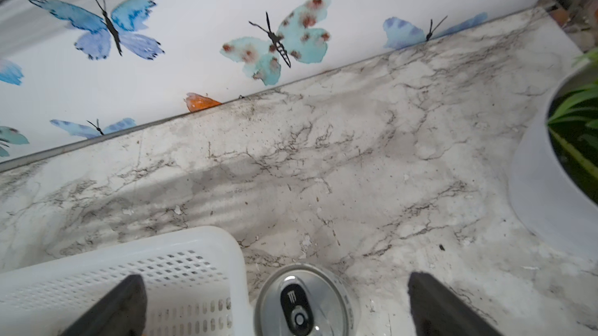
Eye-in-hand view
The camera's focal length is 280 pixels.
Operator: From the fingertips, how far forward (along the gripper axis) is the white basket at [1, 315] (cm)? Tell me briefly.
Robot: 12.2 cm more.
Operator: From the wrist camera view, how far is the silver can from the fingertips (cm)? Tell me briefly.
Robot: 7.5 cm, roughly.
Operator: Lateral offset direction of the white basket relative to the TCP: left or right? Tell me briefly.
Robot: Left for the white basket.
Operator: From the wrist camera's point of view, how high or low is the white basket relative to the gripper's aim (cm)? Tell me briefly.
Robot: Looks like 21.0 cm down.
